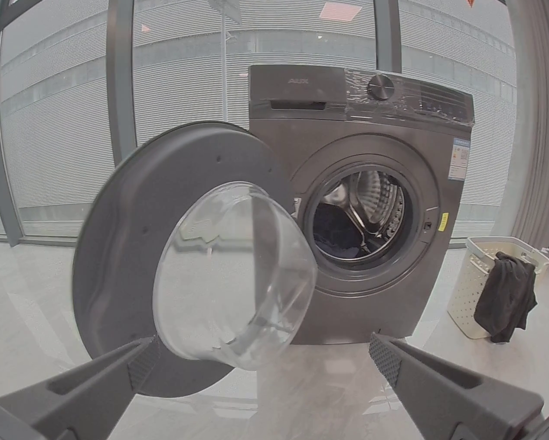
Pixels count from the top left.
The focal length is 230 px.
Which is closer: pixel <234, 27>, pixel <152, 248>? pixel <152, 248>
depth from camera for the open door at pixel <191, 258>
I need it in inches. 9.9
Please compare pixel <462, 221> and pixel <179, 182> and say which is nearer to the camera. pixel <179, 182>
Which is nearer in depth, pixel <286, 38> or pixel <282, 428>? pixel <282, 428>
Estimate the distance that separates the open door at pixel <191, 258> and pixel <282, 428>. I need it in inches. 21.9
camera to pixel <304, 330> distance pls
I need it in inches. 27.4
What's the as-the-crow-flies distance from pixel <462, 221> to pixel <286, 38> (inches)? 66.8
